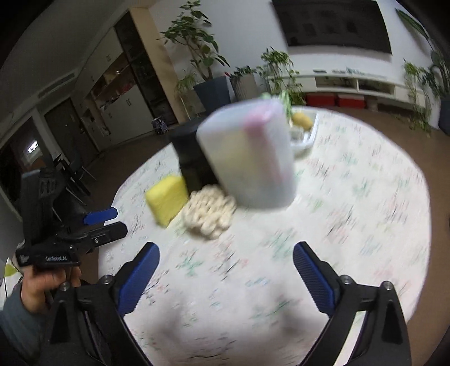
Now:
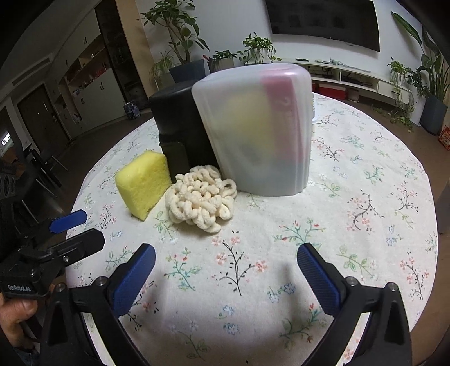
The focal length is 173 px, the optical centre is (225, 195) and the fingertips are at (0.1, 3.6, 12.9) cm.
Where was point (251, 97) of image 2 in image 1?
[236, 138]
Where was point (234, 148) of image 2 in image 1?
[230, 175]
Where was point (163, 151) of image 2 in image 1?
[182, 173]
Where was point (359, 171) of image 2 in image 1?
[347, 186]
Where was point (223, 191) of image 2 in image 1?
[224, 206]
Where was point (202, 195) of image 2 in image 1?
[208, 209]
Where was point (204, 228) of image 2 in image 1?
[206, 234]
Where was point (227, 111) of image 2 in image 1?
[221, 148]
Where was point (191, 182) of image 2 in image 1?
[200, 199]
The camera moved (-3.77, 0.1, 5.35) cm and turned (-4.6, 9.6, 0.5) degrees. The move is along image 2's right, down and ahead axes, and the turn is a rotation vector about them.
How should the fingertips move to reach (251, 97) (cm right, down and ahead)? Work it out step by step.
Match in image 1: (236, 138)
Lens distortion: significant, but it mostly cancels in the depth
With the camera's turn undone = (236, 138) rotated by (4.6, -9.6, -0.5) degrees = (206, 122)
Shift in x = 206 − 251 = -45 px
Pixels from centre = 206 − 225 = -19 px
Depth = (focal length × move right − pixels from centre × move ahead) ÷ shift = (173 × (-3.77) − (-19) × 5.35) ÷ (-45) = (-652.21 − (-101.65)) ÷ (-45) = -550.56 ÷ (-45) = 12.2 cm
Right of the camera ≈ 2.1 cm
Down from the camera ≈ -7.9 cm
From the fingertips = (right, down, depth) − fingertips = (2.1, -7.9, 12.2) − (0.1, 3.6, 12.9) = (2.0, -11.5, -0.7) cm
Between the fingers? no
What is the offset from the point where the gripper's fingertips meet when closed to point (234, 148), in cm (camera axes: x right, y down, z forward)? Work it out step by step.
Match in image 1: (230, 175)
Lens distortion: small
With the camera's turn undone = (230, 175) rotated by (4.6, -9.6, -0.5) degrees = (200, 161)
Shift in x = 200 − 234 = -34 px
Pixels from centre = 200 − 225 = -25 px
Depth = (focal length × move right − pixels from centre × move ahead) ÷ shift = (173 × (-3.77) − (-25) × 5.35) ÷ (-34) = (-652.21 − (-133.75)) ÷ (-34) = -518.46 ÷ (-34) = 15.2 cm
Right of the camera ≈ 0.8 cm
Down from the camera ≈ -4.3 cm
From the fingertips = (right, down, depth) − fingertips = (0.8, -4.3, 15.2) − (0.1, 3.6, 12.9) = (0.7, -7.9, 2.3) cm
Between the fingers? no
